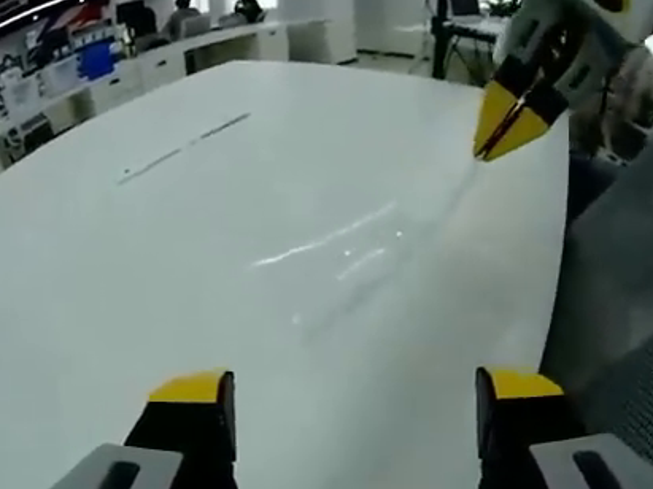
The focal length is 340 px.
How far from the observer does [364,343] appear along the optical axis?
239mm

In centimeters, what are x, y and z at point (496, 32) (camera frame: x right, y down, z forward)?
(44.1, -55.2, 67.4)

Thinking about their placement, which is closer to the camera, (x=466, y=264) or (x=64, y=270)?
(x=466, y=264)

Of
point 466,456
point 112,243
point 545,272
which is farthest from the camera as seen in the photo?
point 112,243

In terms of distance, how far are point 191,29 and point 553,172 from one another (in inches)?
158.84

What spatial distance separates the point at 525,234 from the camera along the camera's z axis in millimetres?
311

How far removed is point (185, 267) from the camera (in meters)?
0.312

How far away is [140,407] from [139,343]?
6.0 cm

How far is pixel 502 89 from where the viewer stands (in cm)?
16.9

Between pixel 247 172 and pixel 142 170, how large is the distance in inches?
7.93

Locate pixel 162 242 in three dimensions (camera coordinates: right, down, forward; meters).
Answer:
(-0.182, 0.000, 0.344)

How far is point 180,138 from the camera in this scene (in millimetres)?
570

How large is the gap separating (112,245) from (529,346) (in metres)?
0.437

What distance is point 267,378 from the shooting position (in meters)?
0.223

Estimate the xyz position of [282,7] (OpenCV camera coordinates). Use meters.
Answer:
(-0.729, -3.489, 4.082)

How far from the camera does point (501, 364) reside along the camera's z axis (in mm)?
210

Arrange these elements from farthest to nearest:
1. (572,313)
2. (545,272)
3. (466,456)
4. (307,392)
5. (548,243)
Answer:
(548,243), (545,272), (572,313), (307,392), (466,456)

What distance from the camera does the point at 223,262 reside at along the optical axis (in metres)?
0.314

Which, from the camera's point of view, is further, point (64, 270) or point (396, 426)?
point (64, 270)

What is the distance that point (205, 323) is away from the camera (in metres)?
0.262

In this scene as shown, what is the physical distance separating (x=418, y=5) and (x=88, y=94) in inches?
164.86

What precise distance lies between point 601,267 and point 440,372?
7.58 inches

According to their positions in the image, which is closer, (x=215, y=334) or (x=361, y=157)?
(x=215, y=334)
